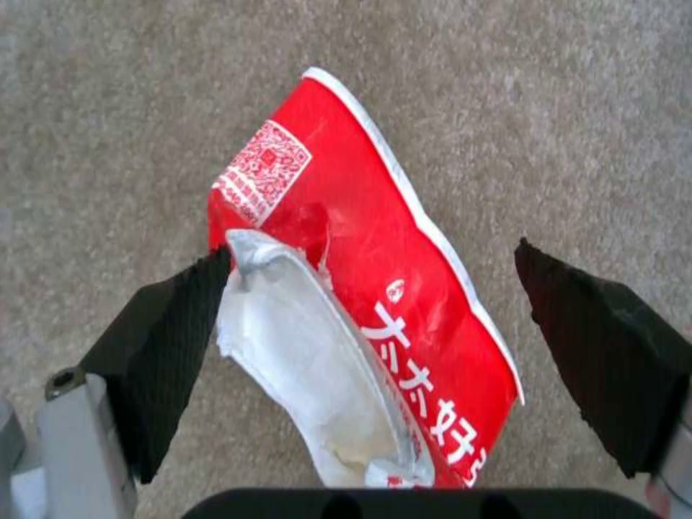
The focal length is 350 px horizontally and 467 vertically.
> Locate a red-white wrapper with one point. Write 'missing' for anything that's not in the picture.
(389, 288)
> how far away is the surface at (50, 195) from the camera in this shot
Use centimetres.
15.6 cm.
